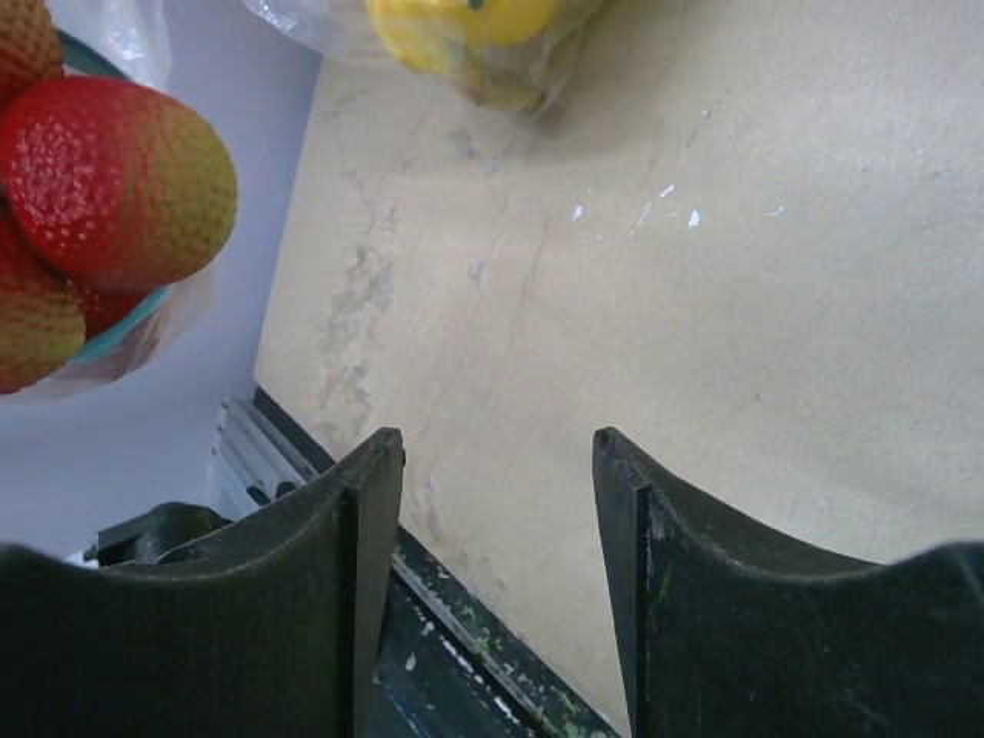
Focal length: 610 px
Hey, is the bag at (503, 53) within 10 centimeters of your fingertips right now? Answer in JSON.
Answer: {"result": false}
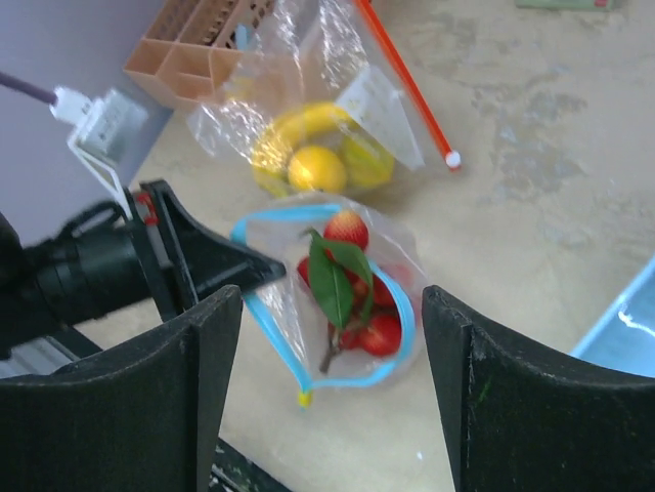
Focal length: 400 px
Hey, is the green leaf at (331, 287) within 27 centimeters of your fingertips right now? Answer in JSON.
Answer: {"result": true}
